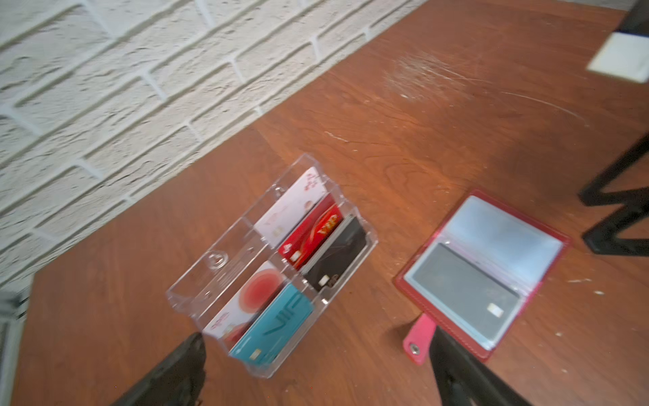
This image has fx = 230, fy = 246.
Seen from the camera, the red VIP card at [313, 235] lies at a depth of 27 centimeters.
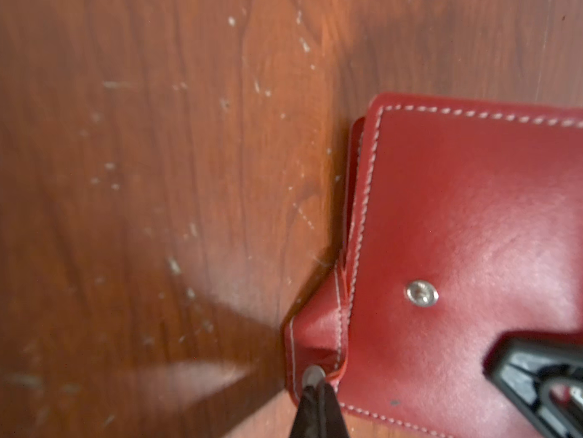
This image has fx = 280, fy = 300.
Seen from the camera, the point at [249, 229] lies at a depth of 8 centimeters.
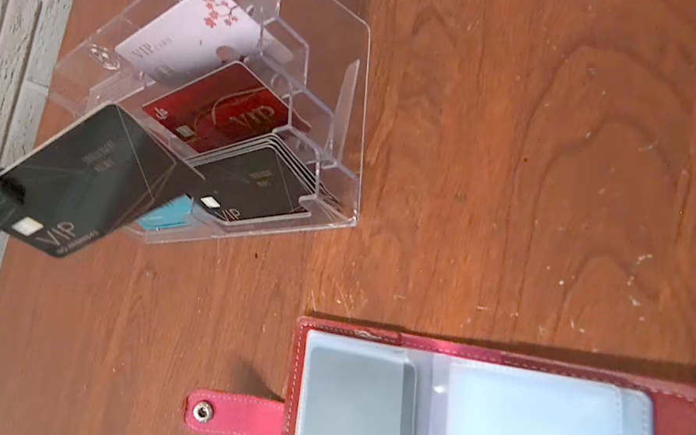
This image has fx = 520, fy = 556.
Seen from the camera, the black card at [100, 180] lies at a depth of 18 centimeters.
